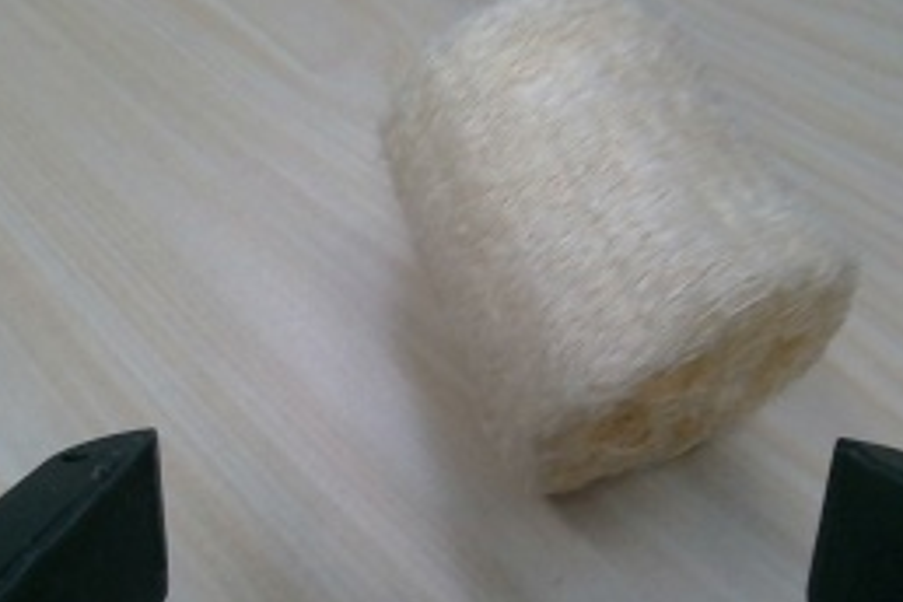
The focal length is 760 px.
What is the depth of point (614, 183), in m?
0.111
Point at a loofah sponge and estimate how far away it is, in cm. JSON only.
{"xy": [607, 236], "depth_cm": 10.8}
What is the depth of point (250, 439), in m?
0.155
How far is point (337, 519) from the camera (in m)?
0.147
